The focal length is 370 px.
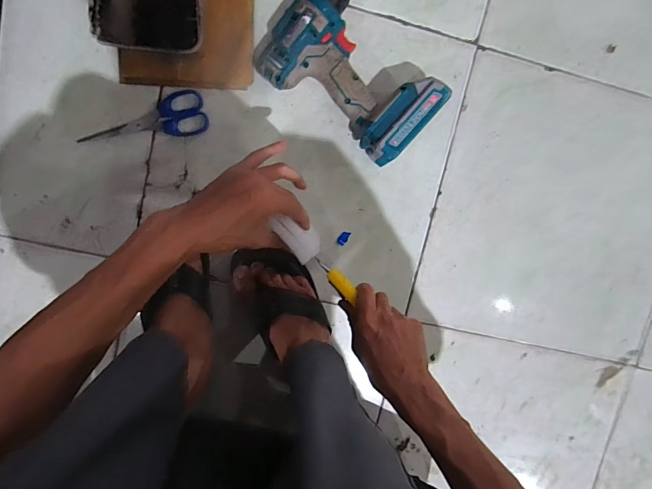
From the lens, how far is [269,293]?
48.9cm

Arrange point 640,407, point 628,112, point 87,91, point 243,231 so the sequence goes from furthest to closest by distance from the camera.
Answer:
point 640,407, point 628,112, point 87,91, point 243,231

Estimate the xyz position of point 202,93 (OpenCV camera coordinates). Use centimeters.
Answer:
(-16.2, -19.9, 48.0)

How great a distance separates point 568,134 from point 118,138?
2.039 feet

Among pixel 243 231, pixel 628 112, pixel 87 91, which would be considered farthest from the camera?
pixel 628 112

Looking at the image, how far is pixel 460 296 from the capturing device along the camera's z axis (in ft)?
1.829

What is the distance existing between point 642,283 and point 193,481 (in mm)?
710

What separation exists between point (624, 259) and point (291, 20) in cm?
60.2

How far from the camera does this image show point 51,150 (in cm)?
47.7

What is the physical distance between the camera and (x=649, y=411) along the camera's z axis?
62.5 cm

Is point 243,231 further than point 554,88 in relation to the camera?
No

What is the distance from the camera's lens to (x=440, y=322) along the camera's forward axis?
55.7 centimetres

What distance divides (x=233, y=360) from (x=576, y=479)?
0.610 meters

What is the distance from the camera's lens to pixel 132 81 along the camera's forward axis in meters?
0.473

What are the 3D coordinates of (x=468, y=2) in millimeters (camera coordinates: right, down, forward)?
(193, -329, 495)

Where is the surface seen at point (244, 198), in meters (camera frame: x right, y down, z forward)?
(-0.076, -0.043, 0.343)

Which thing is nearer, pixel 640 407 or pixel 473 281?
pixel 473 281

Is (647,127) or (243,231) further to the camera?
(647,127)

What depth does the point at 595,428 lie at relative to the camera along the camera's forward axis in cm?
60.6

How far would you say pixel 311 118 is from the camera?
1.635 ft

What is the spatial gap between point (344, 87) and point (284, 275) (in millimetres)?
253

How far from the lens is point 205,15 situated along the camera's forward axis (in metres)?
0.446

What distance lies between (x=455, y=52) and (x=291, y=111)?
9.46 inches
